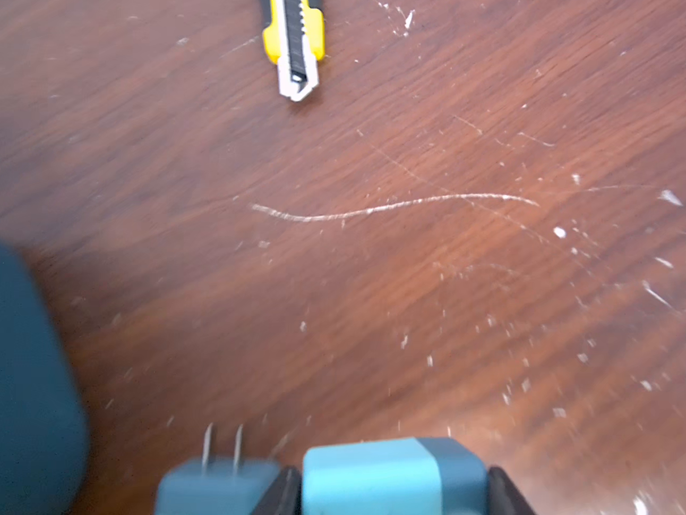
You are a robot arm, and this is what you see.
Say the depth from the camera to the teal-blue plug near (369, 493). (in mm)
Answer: 67
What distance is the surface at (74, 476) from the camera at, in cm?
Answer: 15.4
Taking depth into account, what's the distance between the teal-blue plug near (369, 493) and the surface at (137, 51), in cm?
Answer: 23.4
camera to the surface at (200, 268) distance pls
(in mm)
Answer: 180
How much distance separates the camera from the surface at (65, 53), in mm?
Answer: 218
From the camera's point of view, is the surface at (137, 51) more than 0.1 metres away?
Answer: yes
